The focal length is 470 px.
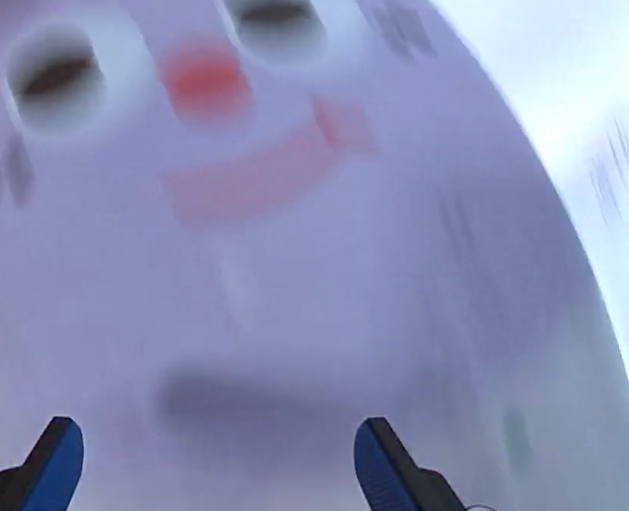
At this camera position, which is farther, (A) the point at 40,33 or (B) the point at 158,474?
(A) the point at 40,33

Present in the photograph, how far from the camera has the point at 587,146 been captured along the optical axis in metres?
0.18

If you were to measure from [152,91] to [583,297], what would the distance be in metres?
0.20

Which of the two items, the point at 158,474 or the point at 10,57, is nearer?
the point at 158,474

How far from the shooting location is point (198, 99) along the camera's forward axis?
17.5 centimetres

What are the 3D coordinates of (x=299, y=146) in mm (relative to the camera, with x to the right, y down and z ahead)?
(-5, -42, 176)

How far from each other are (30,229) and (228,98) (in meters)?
0.09

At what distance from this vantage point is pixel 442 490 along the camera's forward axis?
81 mm

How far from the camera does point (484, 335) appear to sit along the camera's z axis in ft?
0.56

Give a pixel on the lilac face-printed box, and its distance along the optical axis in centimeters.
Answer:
[217, 232], 16.1 centimeters

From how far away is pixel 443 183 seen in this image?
7.25 inches

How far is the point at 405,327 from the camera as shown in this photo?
165mm

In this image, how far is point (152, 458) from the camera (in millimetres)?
137

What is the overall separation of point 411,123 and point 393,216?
44 mm

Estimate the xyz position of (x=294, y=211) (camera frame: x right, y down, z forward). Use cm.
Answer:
(-0.7, -1.6, 16.9)

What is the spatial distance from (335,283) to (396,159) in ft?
0.19

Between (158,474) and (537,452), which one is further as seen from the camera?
(537,452)

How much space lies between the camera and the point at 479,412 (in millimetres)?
162
